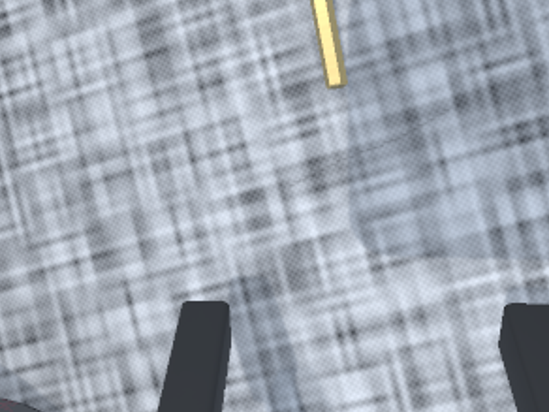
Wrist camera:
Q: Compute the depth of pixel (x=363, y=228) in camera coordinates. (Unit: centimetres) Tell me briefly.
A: About 14.9 centimetres from the camera.
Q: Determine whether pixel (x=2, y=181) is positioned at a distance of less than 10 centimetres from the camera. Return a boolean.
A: false
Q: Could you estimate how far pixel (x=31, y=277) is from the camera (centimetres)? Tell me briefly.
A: That's 16.5 centimetres.
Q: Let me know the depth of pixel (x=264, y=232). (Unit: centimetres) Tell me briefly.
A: Maybe 15.4 centimetres.
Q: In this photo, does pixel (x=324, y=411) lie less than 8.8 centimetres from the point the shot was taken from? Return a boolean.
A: false
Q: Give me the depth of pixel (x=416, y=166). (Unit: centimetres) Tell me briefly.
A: Depth: 14.7 centimetres.
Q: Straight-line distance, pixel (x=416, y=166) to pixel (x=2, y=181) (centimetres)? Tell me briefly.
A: Looks like 8.0 centimetres.
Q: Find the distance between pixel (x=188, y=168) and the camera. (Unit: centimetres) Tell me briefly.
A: That's 15.8 centimetres.
